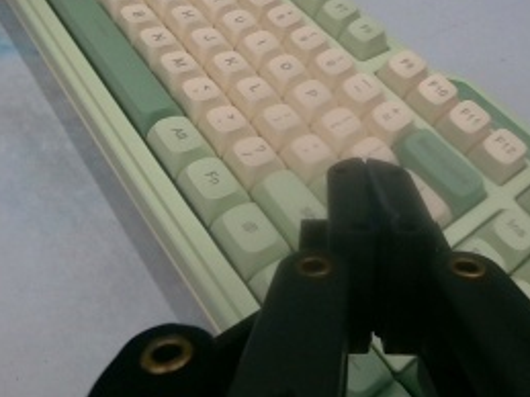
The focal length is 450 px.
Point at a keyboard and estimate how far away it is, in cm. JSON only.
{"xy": [238, 78], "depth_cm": 18.7}
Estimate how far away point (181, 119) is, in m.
0.168
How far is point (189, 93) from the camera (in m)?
0.175
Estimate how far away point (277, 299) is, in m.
0.065
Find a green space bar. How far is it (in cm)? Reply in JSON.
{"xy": [146, 103], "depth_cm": 16.9}
